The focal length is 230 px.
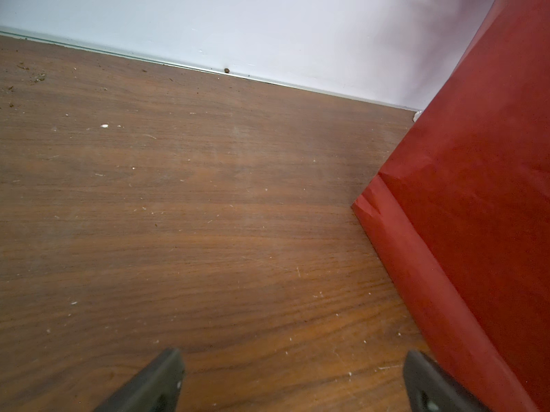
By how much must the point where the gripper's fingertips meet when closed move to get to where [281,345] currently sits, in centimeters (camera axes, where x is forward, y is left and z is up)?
(7.7, 0.1, -4.3)

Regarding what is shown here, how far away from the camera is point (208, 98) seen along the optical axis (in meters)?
0.326

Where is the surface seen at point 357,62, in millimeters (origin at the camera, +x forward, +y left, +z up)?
(436, -155, 249)

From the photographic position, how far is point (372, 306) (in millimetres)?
204

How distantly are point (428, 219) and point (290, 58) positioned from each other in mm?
347

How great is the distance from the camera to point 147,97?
295mm

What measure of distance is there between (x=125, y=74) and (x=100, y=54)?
0.152 ft

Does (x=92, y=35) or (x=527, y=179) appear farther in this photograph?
(x=92, y=35)

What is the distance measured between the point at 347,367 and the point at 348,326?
29mm

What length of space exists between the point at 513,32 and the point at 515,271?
0.428 feet

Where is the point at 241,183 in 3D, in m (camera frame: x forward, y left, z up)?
(0.253, 0.035, 0.021)

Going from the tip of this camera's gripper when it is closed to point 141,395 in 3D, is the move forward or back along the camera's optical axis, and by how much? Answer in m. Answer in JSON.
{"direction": "back", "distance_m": 0.024}

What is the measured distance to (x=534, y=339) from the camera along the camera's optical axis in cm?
12.4

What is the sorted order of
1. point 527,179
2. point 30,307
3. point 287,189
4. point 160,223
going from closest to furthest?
point 527,179 → point 30,307 → point 160,223 → point 287,189

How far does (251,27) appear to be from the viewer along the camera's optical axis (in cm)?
36.2

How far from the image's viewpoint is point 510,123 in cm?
12.9

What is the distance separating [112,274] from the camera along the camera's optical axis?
0.174 m

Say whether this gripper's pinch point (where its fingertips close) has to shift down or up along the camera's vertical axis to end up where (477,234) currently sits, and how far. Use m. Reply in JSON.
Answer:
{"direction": "up", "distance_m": 0.037}

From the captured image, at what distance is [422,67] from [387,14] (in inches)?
5.77

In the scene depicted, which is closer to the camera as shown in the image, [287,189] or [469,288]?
[469,288]

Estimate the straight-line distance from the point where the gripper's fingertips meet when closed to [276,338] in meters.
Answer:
0.089

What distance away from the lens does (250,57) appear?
15.50 inches

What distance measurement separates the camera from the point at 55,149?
224 mm

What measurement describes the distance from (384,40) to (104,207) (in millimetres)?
488

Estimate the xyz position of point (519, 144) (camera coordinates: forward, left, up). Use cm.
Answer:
(12.5, -14.1, 3.3)

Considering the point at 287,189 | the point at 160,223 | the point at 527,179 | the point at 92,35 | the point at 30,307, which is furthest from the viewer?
the point at 92,35

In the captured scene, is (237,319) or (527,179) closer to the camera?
(527,179)
